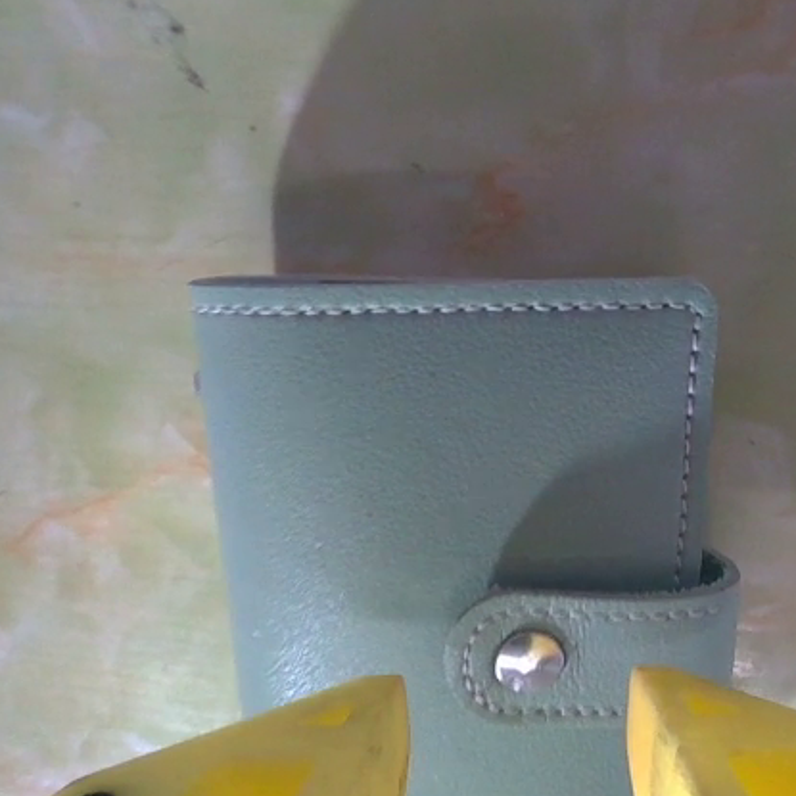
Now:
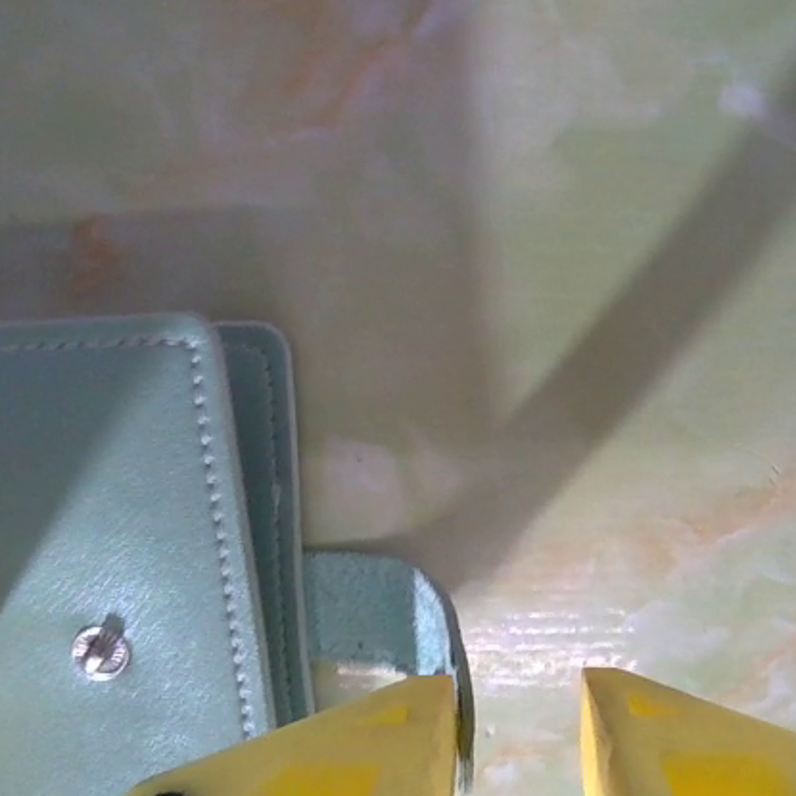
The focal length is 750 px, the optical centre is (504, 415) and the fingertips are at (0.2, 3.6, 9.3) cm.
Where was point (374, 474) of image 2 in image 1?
[766, 459]
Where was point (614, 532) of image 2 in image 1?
out of view
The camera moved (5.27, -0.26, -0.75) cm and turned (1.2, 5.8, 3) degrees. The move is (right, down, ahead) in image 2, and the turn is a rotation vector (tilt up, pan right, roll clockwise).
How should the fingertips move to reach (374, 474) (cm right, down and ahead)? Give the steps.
Same point in image 1: (766, 459)
Lens distortion: small
Corrected for the turn = (766, 459) rotated by (-1.2, -5.8, -3) degrees = (686, 462)
Parallax in x = 686 - 374 = 312 px
Pixels from centre = 686 - 504 = 182 px
Depth = (focal length × move right - pixels from centre × move ahead) / parallax = (750 × 5.27 - 182 × (-0.75)) / 312 = (3952.5 - (-136.5)) / 312 = 4089 / 312 = 13.1 cm
Right of the camera = (x - centre x) × depth / focal length = (374 - 504) × 13.1 / 750 = -2.3 cm
Down from the camera = (y - centre y) × depth / focal length = (474 - 415) × 13.1 / 750 = 1.0 cm
Offset = (right, down, depth) - fingertips = (-2.3, 1.0, 13.1) - (0.2, 3.6, 9.3) = (-2.5, -2.6, 3.8) cm
Would closing now pinch that exact spot? no
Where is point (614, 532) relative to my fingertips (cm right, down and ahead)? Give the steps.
Same point in image 1: out of view, so can't triangulate
Estimated depth ≈ 13.4 cm
Right of the camera = (x - centre x) × depth / focal length = (614 - 504) × 13.4 / 750 = 2.0 cm
Down from the camera = (y - centre y) × depth / focal length = (532 - 415) × 13.4 / 750 = 2.1 cm
Offset = (right, down, depth) - fingertips = (2.0, 2.1, 13.4) - (0.2, 3.6, 9.3) = (1.8, -1.5, 4.1) cm
Would closing now pinch that exact spot? no
